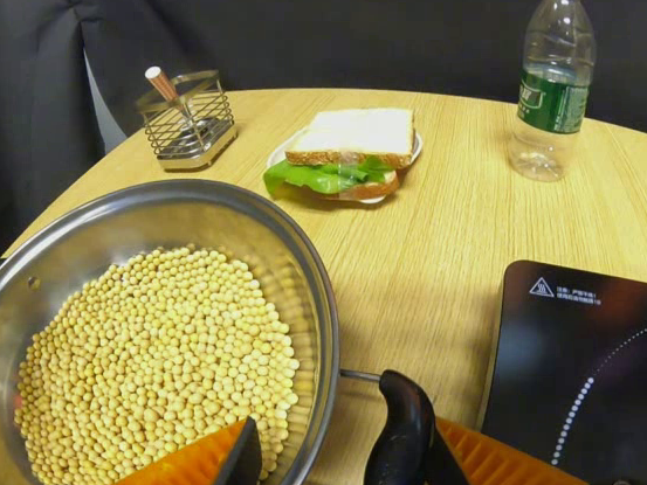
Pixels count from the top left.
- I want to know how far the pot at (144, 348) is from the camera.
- About 21 cm from the camera.
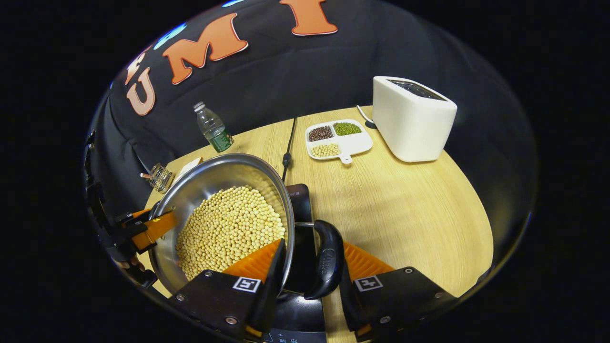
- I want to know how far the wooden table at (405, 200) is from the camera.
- About 21 cm from the camera.
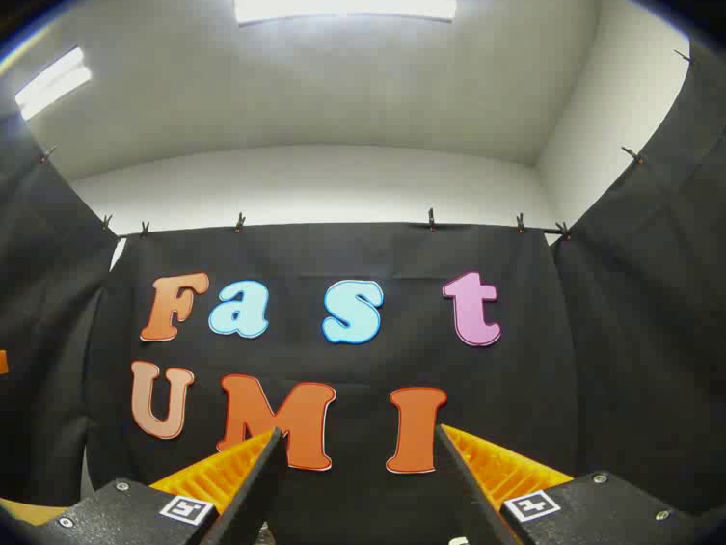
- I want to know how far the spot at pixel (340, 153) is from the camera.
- About 234 cm from the camera.
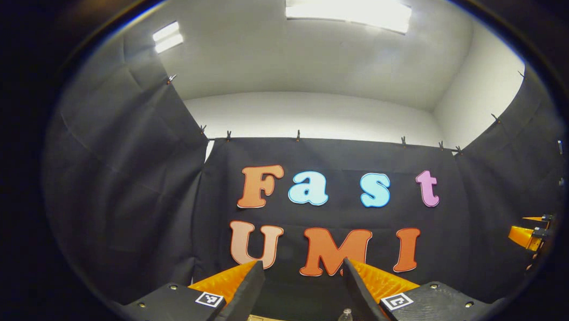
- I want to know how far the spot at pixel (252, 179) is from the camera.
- About 85 cm from the camera.
